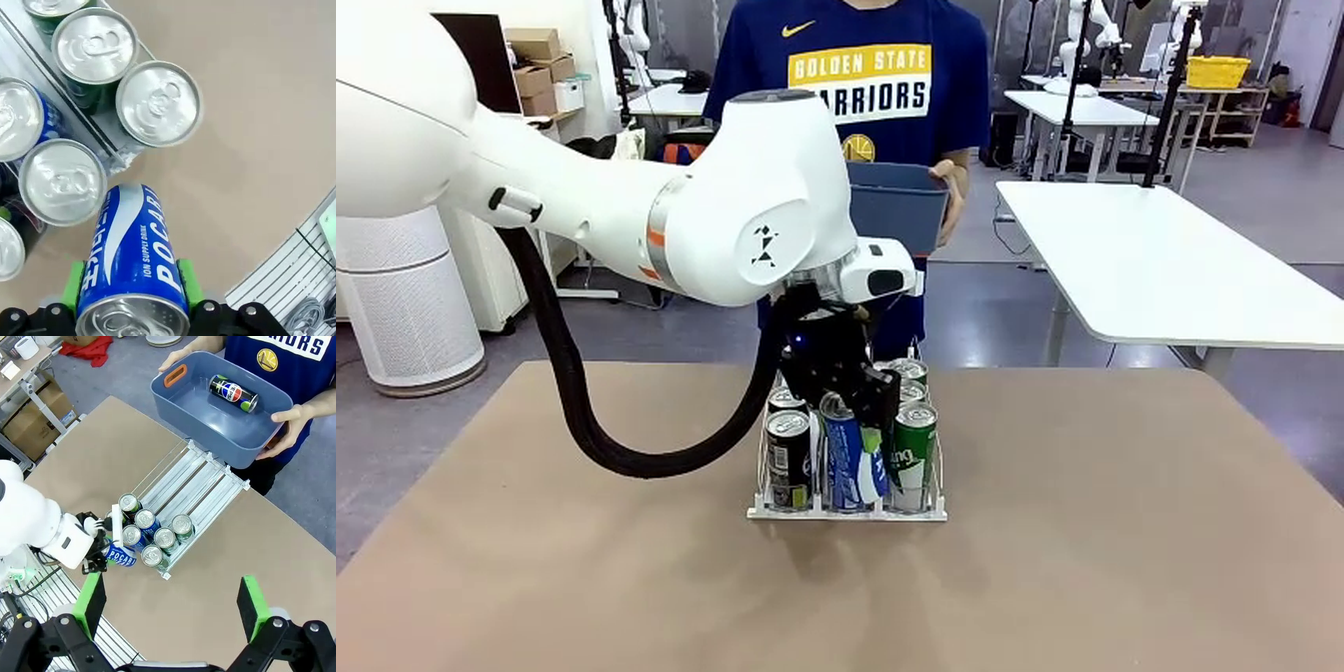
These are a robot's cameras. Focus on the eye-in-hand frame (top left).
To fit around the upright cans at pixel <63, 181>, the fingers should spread 5.1 cm.
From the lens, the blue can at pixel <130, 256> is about 12.0 cm away.
